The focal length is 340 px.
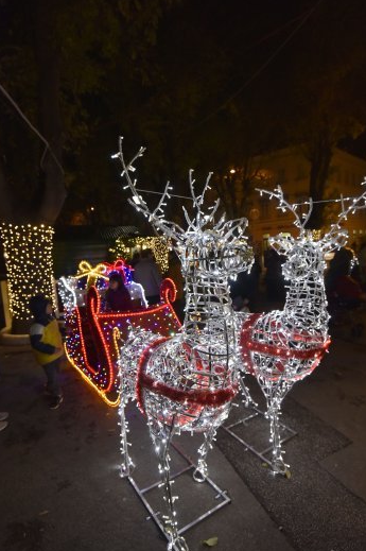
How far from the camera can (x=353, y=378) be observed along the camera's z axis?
499cm

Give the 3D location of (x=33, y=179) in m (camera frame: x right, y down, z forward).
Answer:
(-4.18, -2.67, 9.66)

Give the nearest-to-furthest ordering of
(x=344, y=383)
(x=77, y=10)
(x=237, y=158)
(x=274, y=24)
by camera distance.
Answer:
(x=344, y=383)
(x=77, y=10)
(x=274, y=24)
(x=237, y=158)

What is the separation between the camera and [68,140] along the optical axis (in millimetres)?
9030

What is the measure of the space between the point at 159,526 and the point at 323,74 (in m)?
10.9

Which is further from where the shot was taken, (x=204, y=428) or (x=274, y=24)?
(x=274, y=24)

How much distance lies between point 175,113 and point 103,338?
9.89 m

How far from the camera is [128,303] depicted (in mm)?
5263

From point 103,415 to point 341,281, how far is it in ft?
18.0

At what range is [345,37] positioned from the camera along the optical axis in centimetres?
844

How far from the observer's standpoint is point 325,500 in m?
2.74

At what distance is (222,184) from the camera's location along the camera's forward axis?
1679 cm

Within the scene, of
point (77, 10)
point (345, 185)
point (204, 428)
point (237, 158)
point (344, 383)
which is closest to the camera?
point (204, 428)

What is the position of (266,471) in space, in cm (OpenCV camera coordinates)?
(78, 182, 310)

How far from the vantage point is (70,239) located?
460 inches

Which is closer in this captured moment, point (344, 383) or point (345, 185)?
point (344, 383)

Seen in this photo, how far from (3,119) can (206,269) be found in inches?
343

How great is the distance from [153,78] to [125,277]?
6085mm

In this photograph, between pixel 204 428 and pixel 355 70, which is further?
pixel 355 70

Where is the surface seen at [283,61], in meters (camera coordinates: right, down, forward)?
(2.85, -6.05, 9.62)

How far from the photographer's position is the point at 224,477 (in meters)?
3.06

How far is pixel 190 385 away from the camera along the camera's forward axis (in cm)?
231

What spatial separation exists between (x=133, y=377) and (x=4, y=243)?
19.0 feet
